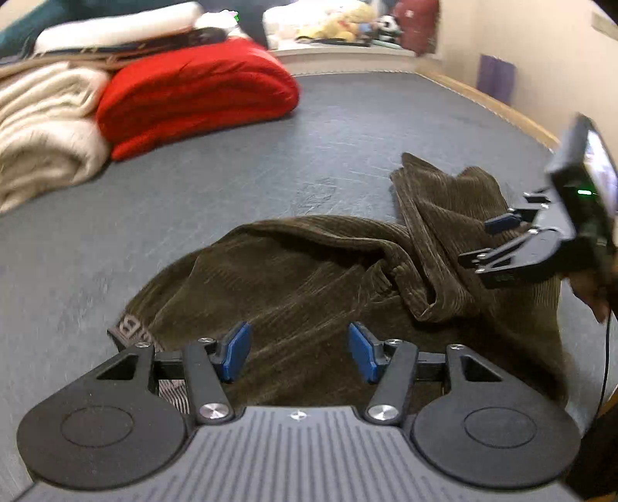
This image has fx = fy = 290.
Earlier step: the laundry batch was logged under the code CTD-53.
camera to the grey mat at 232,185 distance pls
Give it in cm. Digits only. 54.9
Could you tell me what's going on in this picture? A dark brown long-sleeved garment lies spread on a grey surface between two grippers, with folded fabrics and soft toys in the background.
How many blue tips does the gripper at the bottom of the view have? Two blue tips
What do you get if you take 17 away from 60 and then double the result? You get 86, because 60 minus 17 is 43 and twice 43 is 86.
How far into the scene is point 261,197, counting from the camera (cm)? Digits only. 51.4
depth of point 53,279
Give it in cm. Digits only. 40.5
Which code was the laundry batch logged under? The laundry batch was logged under the code CTD-53.
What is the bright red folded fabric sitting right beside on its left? Folded cream-coloured fabric
